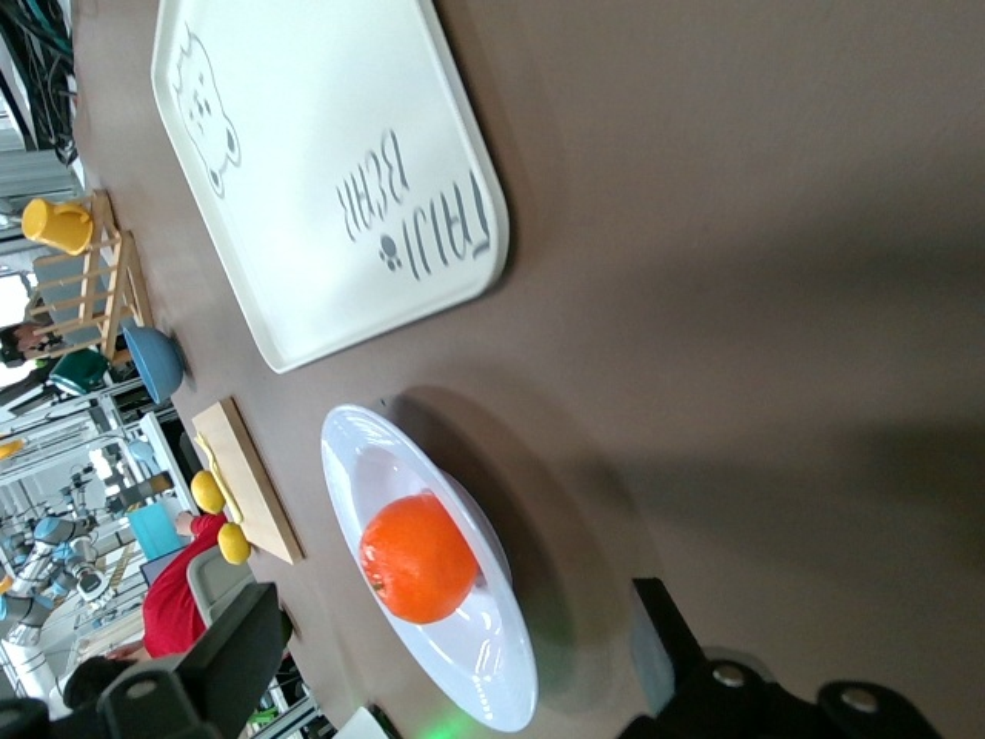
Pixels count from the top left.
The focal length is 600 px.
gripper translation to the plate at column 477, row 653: right by 0.1 cm, down by 14.6 cm, forward by 20.2 cm
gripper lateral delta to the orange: left by 2.9 cm
